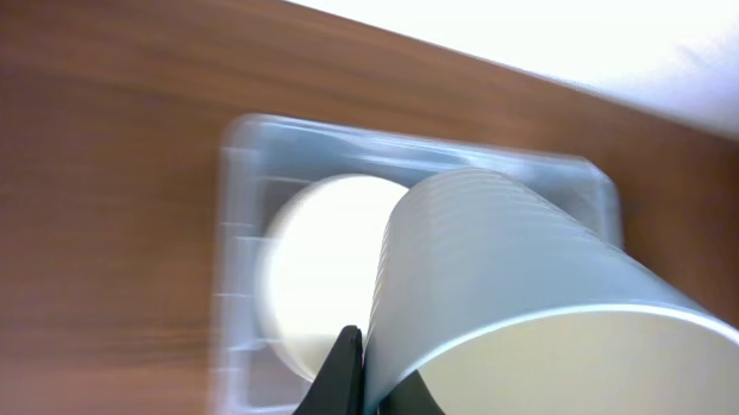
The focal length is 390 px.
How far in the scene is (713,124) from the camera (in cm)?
74.4

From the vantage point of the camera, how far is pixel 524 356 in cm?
12.9

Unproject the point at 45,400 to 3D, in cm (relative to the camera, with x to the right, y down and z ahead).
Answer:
(-27.8, 16.6, 33.1)

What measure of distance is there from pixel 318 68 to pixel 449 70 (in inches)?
7.47

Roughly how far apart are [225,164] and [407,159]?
0.195 meters

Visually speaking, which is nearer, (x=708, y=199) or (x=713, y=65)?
(x=713, y=65)

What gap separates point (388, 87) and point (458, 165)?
16.3 centimetres

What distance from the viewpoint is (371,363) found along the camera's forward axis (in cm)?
7.6

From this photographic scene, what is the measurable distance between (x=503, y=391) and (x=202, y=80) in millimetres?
425

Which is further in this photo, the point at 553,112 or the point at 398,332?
the point at 553,112

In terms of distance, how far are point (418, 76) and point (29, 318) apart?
0.492m

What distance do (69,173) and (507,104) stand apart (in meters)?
0.544

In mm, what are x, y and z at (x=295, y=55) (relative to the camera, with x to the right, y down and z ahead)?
(-89, -184, 467)

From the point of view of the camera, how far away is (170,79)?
1.355ft

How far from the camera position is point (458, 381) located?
12.4 cm

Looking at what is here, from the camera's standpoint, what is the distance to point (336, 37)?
491 millimetres

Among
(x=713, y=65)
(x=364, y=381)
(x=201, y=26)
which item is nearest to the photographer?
(x=364, y=381)

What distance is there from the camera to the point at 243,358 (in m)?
0.388

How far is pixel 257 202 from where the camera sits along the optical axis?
420 mm

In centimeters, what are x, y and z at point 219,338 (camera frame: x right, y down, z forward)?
(-15.0, 13.1, 38.6)

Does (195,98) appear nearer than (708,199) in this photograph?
Yes

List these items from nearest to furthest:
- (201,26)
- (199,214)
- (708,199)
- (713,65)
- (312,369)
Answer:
(312,369) → (199,214) → (201,26) → (713,65) → (708,199)

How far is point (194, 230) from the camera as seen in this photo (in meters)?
0.395
